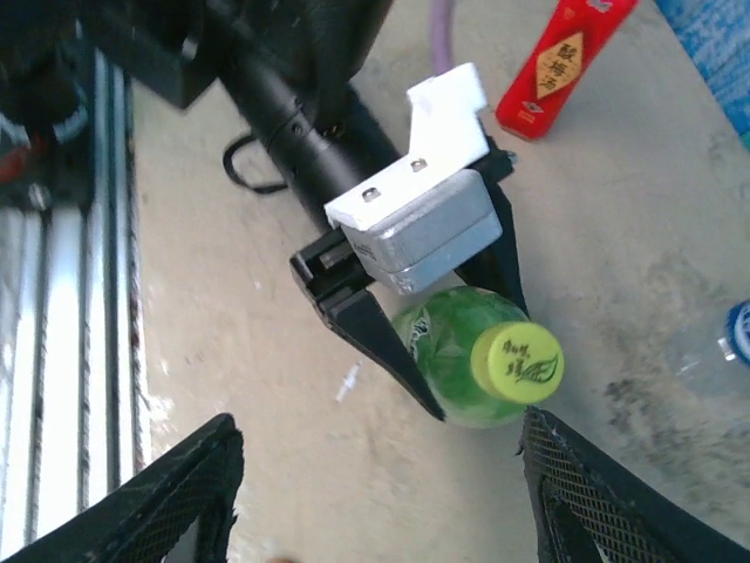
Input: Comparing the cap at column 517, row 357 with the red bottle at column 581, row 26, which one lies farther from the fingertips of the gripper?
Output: the red bottle
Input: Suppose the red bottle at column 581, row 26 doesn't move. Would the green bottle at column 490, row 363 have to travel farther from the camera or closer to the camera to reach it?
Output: farther
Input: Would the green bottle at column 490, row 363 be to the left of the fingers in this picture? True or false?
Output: false
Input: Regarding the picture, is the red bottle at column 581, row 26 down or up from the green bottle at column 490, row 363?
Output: up
